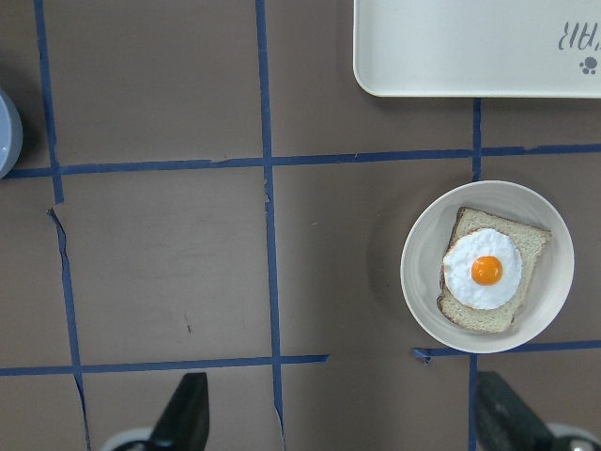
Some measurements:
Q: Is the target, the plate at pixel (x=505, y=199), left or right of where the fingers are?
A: right
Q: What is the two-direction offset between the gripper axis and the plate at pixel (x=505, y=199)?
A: right 218 mm, up 53 mm
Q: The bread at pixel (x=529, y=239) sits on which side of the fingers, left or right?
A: right
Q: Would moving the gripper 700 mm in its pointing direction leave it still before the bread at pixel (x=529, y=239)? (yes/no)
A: no
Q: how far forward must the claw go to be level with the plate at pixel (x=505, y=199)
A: 341 mm
